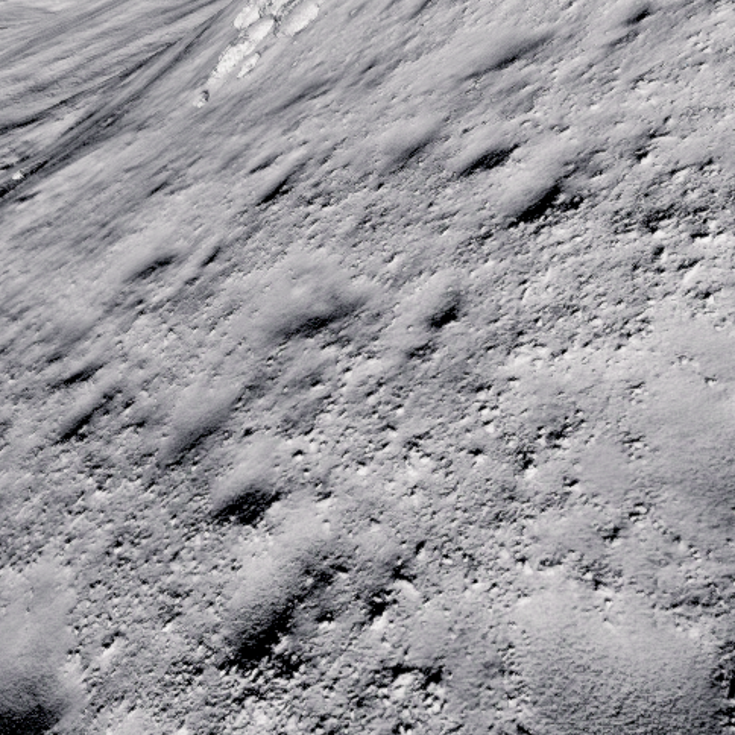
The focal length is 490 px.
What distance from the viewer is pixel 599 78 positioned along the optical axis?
4986 millimetres

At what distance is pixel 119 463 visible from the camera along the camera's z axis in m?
5.22

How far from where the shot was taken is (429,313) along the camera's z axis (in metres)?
4.31

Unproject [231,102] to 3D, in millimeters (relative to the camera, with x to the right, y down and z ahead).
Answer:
(-3103, -6046, 10990)

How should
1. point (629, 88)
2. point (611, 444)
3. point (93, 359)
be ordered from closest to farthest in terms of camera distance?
point (611, 444), point (629, 88), point (93, 359)

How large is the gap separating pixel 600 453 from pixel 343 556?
6.00 ft

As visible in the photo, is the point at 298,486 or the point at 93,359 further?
the point at 93,359

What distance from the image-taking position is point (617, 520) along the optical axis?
2.77 meters

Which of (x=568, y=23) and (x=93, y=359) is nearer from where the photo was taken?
(x=568, y=23)

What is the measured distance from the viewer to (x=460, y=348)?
3.93 m

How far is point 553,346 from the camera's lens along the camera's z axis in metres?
3.55

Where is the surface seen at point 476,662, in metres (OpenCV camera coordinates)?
(0.60, 1.62, 2.69)

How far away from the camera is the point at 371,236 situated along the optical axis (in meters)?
5.38

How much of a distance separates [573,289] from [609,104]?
2.30 metres

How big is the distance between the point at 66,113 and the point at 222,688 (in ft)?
126

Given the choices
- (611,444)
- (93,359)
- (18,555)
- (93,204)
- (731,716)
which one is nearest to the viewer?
(731,716)

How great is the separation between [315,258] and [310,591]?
3636 mm

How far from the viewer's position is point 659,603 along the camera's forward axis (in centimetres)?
248

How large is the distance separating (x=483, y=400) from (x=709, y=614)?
5.68 ft

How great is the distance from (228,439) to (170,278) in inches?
141

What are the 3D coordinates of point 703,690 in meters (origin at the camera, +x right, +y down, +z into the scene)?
(1.53, 1.46, 2.23)

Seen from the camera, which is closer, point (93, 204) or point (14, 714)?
point (14, 714)

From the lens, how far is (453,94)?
617 centimetres
